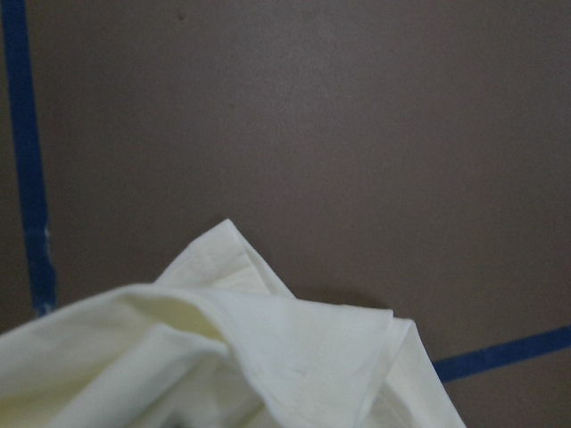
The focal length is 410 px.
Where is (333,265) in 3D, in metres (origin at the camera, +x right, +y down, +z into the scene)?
(0.022, 0.025, 0.194)

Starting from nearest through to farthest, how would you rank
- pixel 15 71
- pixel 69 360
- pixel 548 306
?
pixel 69 360 < pixel 15 71 < pixel 548 306

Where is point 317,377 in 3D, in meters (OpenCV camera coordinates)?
(0.013, 0.070, 0.174)

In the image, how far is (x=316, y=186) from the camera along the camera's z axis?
200 mm

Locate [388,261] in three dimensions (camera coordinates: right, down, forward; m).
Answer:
(0.049, 0.024, 0.200)

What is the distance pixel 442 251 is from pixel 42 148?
19.3 cm

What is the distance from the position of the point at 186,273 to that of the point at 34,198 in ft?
0.237

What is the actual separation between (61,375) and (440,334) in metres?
0.165

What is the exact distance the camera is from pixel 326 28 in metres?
0.219

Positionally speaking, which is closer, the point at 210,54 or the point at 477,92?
the point at 210,54

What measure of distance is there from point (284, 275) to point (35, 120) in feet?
0.430

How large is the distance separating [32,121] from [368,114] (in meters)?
0.159

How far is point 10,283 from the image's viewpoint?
0.553ft

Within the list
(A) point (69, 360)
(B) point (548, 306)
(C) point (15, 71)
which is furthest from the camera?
(B) point (548, 306)

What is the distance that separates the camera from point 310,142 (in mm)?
204

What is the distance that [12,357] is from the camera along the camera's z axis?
0.152m

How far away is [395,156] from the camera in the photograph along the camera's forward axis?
0.212m

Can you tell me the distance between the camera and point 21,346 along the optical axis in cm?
15.5

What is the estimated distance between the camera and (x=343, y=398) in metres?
0.173

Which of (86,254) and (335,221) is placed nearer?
(86,254)

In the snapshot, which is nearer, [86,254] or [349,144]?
[86,254]

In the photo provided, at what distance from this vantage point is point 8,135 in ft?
0.591

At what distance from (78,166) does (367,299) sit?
14.5 centimetres
